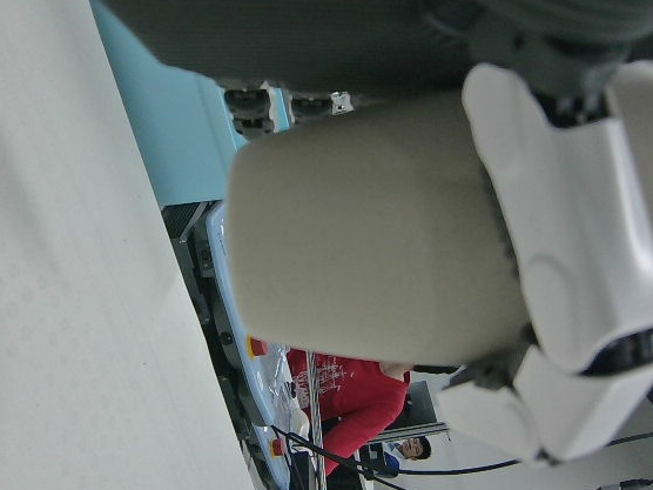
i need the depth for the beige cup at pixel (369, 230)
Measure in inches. It's 4 in away.
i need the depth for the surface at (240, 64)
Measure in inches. It's 4 in away.
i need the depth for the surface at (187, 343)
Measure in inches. It's 21 in away.
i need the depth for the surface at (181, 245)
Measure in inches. It's 25 in away.
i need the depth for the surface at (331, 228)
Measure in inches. It's 4 in away.
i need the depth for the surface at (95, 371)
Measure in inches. It's 14 in away.
